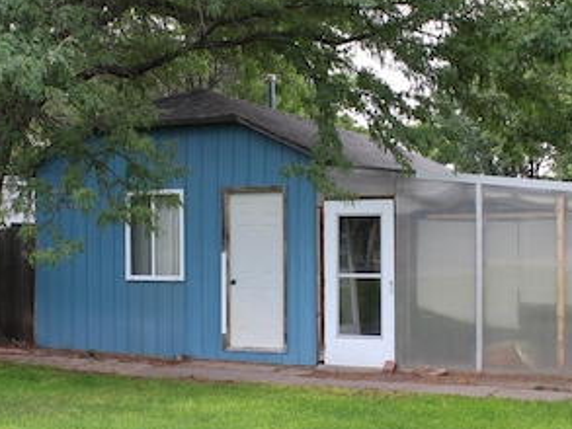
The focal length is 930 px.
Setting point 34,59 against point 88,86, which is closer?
point 34,59

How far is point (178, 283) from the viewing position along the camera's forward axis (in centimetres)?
1176

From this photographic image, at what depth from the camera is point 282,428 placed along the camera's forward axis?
7197 mm

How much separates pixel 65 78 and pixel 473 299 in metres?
4.90

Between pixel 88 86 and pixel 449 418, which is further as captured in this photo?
pixel 88 86

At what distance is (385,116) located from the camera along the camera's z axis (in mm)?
9813

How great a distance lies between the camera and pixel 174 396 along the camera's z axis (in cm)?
875

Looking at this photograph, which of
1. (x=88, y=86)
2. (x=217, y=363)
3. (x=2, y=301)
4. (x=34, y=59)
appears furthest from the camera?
(x=2, y=301)

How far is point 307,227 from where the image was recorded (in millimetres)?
11047

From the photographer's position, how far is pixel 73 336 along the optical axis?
12404 millimetres

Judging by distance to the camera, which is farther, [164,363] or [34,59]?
[164,363]

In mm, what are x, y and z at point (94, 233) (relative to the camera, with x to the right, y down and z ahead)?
(-2517, 246, 12242)

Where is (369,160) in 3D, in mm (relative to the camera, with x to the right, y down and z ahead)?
(1093, -696, 12241)

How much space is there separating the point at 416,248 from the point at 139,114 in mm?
3441

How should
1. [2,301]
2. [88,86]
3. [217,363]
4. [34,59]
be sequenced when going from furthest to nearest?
[2,301], [217,363], [88,86], [34,59]

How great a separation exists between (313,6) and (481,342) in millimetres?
4008

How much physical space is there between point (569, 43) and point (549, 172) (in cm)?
1876

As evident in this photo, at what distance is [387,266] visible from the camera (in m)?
10.6

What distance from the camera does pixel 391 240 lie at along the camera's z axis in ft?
34.7

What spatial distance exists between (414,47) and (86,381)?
494cm

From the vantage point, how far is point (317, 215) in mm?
11007

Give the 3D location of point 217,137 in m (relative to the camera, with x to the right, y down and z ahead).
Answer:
(-0.85, -0.95, 11.57)

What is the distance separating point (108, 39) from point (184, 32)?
1.59 meters
